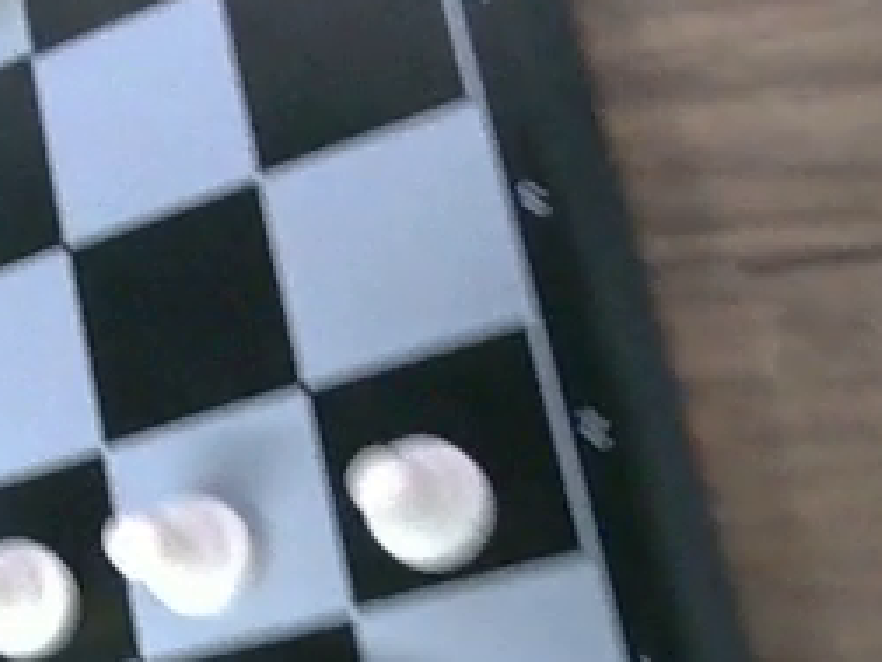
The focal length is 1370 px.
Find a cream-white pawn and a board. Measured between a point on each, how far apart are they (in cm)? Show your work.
Cream-white pawn: pixel (8, 593), depth ≈ 18.9 cm
Board: pixel (243, 204), depth ≈ 19.5 cm
Gap in the image plane ≈ 6.4 cm
Depth gap = 19.5 − 18.9 = 0.6 cm
Distance = √(gap in the image plane² + depth gap²) = √(6.4² + 0.6²) = 6.4 cm
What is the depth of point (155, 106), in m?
0.20
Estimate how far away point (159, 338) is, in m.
0.20
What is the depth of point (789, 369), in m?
0.18
